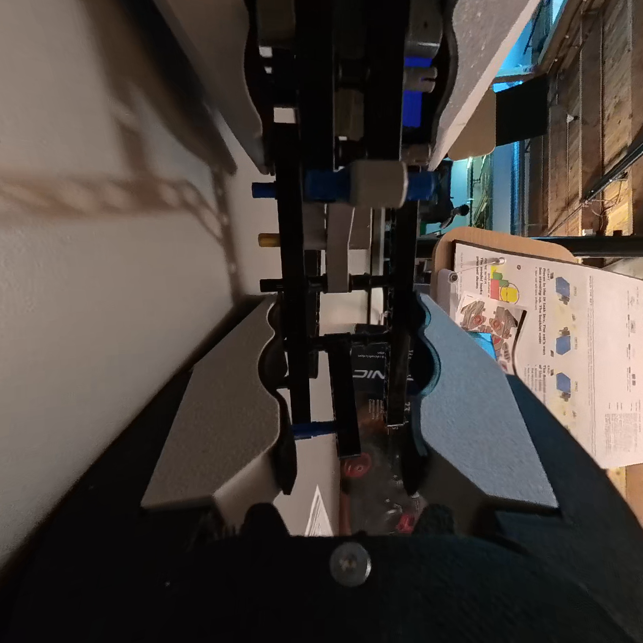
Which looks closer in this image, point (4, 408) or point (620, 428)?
point (4, 408)

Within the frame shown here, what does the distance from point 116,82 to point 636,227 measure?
204.82 inches

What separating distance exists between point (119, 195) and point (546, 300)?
50.2 cm

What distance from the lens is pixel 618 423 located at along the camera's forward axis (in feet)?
1.482

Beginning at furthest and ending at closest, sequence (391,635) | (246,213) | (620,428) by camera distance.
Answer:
(620,428) > (246,213) > (391,635)

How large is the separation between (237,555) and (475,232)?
45.7 centimetres

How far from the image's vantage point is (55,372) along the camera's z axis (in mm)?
66

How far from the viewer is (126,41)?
80mm

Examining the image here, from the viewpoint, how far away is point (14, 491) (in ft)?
0.196

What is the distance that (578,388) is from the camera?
1.431 ft

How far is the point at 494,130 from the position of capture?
5.454ft

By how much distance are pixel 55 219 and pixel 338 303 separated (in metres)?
0.228

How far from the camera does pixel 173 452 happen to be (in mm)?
72

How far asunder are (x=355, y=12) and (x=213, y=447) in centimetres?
10.1

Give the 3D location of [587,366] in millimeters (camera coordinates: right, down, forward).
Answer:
(377, 64, 444)

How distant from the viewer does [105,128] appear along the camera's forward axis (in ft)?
0.246

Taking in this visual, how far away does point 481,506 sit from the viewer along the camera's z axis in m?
0.059

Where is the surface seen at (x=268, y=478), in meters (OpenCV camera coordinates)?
(-0.010, 0.033, 0.071)

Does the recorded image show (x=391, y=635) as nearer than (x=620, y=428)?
Yes

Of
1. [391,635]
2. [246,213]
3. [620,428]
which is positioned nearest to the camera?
[391,635]

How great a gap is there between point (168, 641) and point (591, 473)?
75 mm

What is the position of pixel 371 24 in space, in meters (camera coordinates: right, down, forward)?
(0.012, -0.067, 0.077)

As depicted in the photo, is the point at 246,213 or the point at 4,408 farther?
the point at 246,213
